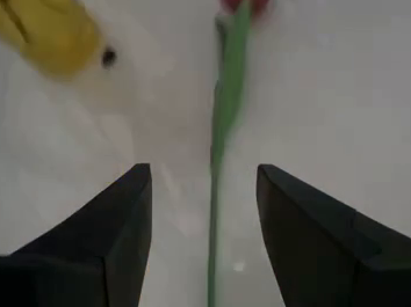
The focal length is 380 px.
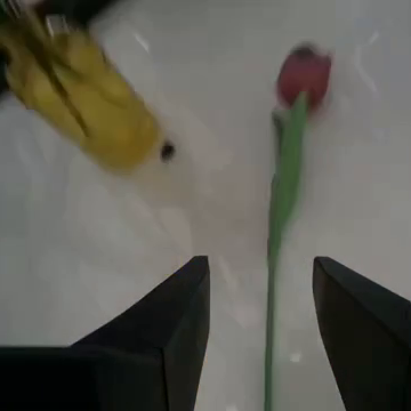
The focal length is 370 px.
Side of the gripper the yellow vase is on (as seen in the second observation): left
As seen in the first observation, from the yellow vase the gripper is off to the right.
